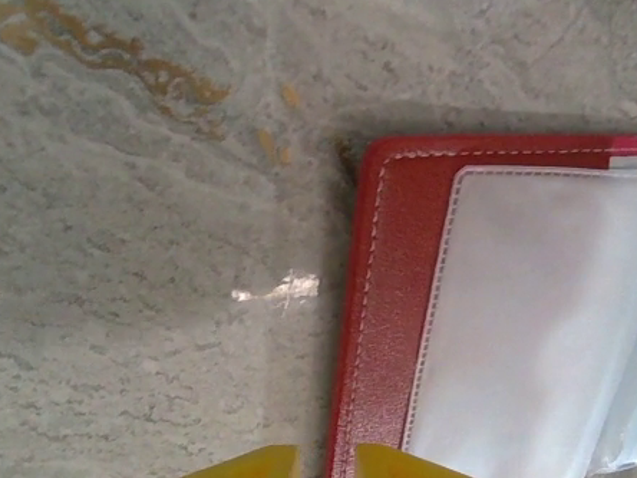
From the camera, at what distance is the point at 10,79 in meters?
0.09

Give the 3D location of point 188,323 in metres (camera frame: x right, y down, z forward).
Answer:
(-0.026, 0.017, 0.112)

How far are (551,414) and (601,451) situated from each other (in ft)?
0.11

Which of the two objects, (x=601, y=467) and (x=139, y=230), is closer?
(x=139, y=230)

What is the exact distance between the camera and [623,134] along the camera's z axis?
0.13 m

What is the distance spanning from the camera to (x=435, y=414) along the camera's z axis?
136 mm

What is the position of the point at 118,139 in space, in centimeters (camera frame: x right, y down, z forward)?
(-3.3, -1.6, 9.5)

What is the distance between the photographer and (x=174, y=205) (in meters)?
0.10

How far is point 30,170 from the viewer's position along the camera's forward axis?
0.09m

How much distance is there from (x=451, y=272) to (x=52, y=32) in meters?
0.09

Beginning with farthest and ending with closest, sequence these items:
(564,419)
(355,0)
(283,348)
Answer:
1. (564,419)
2. (283,348)
3. (355,0)

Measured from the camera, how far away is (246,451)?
0.427ft

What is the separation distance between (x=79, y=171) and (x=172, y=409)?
2.15 inches

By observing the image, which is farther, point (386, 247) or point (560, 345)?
point (560, 345)

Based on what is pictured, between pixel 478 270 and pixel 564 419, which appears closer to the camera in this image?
pixel 478 270

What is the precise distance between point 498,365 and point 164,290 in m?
0.08

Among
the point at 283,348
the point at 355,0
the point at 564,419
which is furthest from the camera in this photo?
the point at 564,419

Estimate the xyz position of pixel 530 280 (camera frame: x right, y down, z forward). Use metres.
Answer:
(0.048, 0.010, 0.128)

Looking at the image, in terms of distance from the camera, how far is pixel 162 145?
0.319 ft

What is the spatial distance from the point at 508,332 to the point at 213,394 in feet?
0.23

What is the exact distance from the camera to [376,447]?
0.282 ft

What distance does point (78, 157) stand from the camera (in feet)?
0.31
